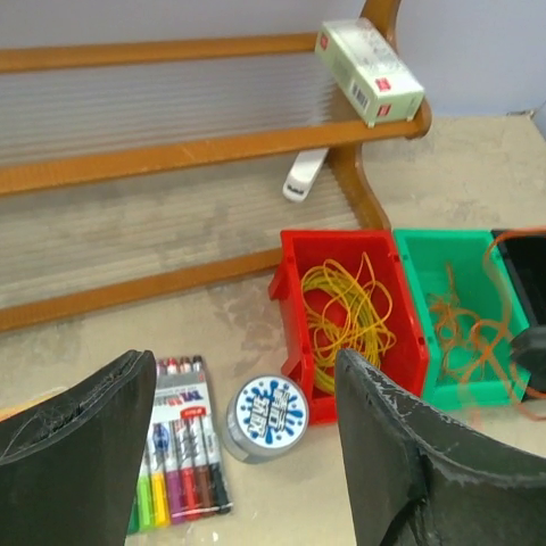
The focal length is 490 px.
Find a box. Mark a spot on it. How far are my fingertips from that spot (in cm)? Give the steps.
Where the fingertips would meet: at (243, 360), depth ≈ 14.8 cm
Box: at (380, 85), depth ≈ 43.3 cm
Ahead = object depth - fingertip depth = 43.3 - 14.8 = 28.5 cm
Right of the fingertips ≈ 10.7 cm
Down from the fingertips ≈ -19.5 cm
Straight-line distance = √(ahead² + right² + down²) = √(28.5² + 10.7² + (-19.5)²) = 36.2 cm
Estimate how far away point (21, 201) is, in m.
0.515
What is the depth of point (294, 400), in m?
0.407
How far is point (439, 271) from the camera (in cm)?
58.2
